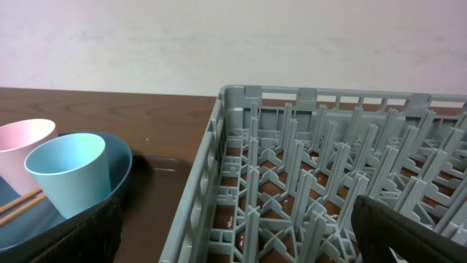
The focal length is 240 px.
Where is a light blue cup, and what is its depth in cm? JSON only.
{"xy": [66, 164], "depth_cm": 28.1}
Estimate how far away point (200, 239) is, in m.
0.217
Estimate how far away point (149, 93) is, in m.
0.631
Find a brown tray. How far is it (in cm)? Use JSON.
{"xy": [159, 174], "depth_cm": 35.9}
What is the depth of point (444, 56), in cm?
51.7
